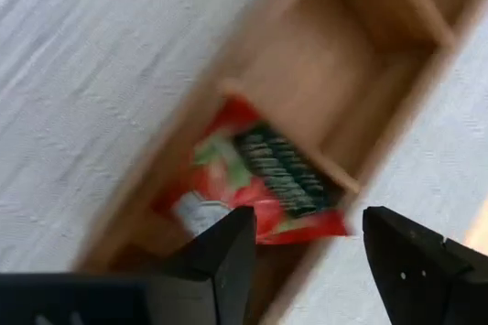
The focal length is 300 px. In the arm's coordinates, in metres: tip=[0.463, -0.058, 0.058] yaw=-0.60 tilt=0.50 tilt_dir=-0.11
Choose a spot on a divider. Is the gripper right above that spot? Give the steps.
Divider: pixel (330, 169)
Spot straight below the gripper: (256, 183)
Error right in the image ≈ 0.019 m
Error up in the image ≈ 0.012 m
Image right, in the arm's axes = (cos(yaw), sin(yaw)) = (cos(-0.60), sin(-0.60)) = (0.825, -0.565)
Image up, in the arm's axes = (-sin(yaw), cos(yaw)) = (0.565, 0.825)
Move = error right × image right + error up × image up = 0.019 × (0.825, -0.565) + 0.012 × (0.565, 0.825) = (0.022, -0.001) m
New position = tip + move = (0.463, -0.058) + (0.022, -0.001) = (0.485, -0.059) m
Length of the move = √(0.022² + (-0.001)²) = 0.022 m
Lined up (within 0.02 m)? 0.022 ≥ 0.02, so no
